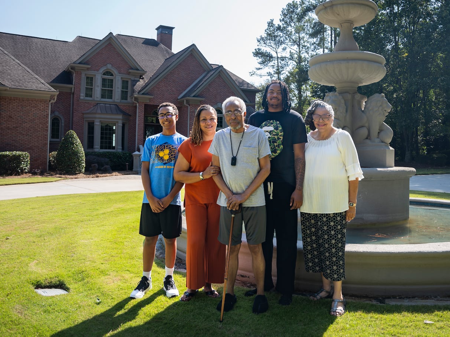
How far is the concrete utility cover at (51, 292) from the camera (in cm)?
373.6
